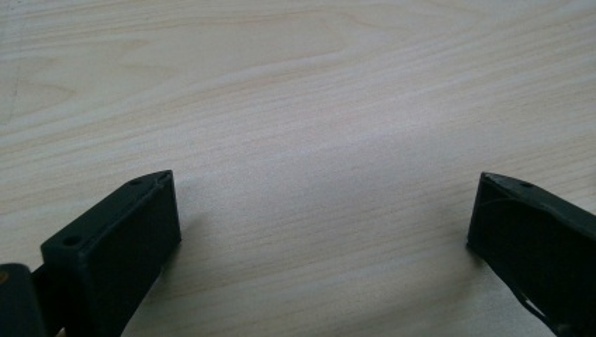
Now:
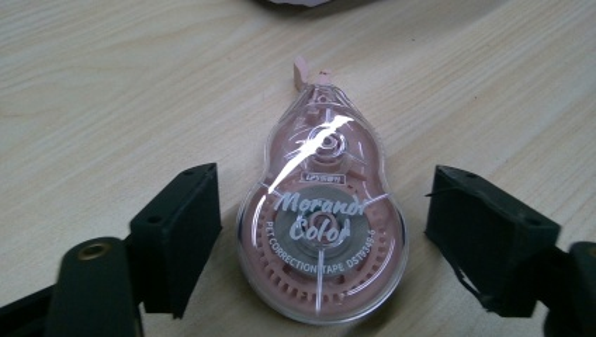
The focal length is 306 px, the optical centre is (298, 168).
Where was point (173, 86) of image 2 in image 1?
[508, 41]
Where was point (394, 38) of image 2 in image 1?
out of view
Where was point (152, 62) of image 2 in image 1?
[483, 14]
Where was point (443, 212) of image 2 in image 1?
on the gripper
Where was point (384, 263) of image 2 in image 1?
out of view
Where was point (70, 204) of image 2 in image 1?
[423, 112]
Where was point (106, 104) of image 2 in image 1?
[444, 38]
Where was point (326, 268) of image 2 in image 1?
out of view
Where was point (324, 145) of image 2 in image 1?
moved
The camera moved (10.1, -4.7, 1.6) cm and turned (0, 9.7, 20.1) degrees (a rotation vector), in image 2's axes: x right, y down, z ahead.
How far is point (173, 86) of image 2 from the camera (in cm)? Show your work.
In image 1: (508, 41)
Lens distortion: small
Without the rotation = (508, 41) rotated by (0, -9.7, -20.1) degrees = (390, 0)
Disparity in x = 390 - 173 = 217 px
Pixels from centre = 390 - 298 = 92 px
Depth = (focal length * move right - pixels from centre * move ahead) / disparity = (306 * 10.1 - 92 * 1.6) / 217 = (3090.6 - 147.2) / 217 = 2943.4 / 217 = 13.6 cm
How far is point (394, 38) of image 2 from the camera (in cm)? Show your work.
In image 1: out of view, so can't triangulate
Estimated depth ~ 14.8 cm
